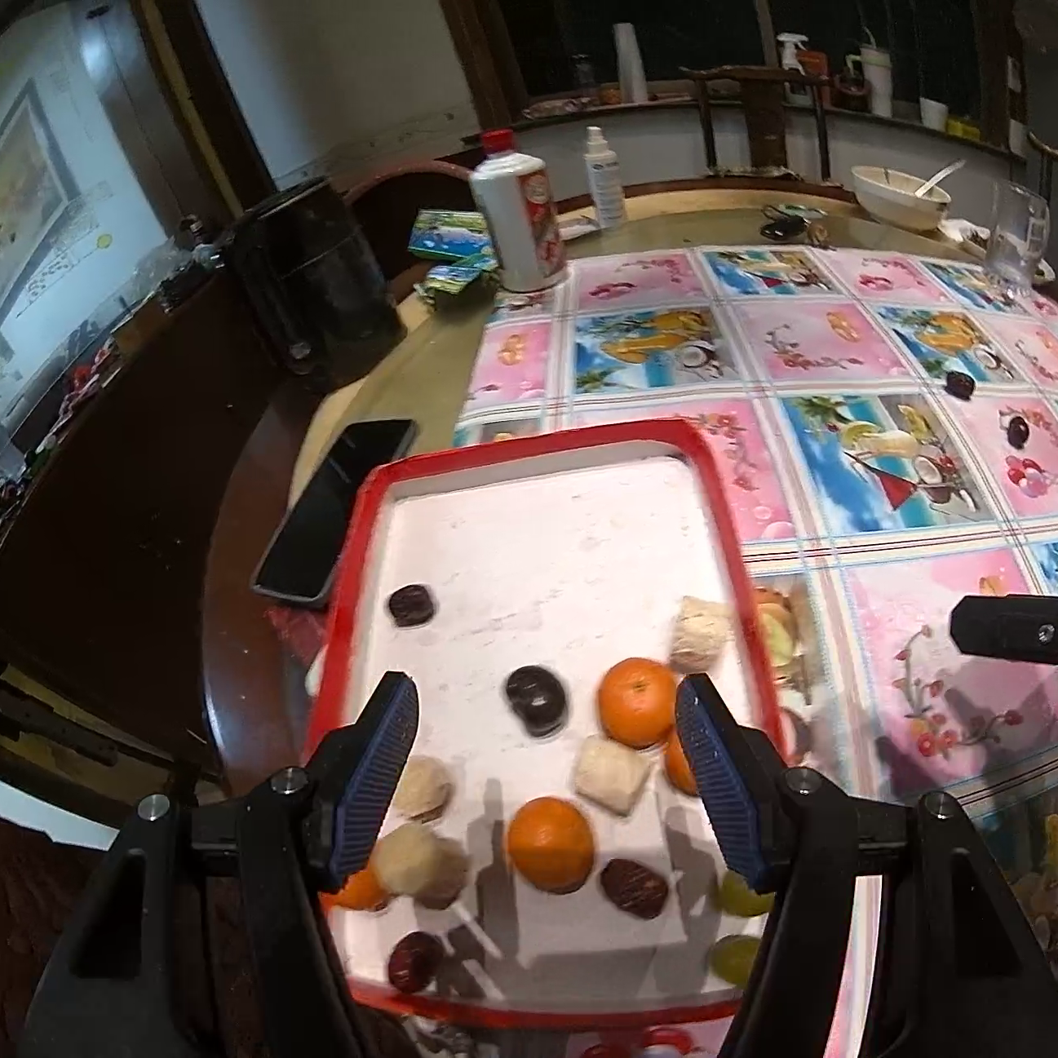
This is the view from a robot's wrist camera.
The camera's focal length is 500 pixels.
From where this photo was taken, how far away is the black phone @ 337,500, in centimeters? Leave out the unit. 34
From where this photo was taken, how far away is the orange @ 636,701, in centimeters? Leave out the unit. 19
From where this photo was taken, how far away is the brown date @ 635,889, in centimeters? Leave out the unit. 16
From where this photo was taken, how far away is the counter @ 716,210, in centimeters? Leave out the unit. 58
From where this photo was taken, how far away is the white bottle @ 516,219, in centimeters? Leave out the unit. 42
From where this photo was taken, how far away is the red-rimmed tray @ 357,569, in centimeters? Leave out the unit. 27
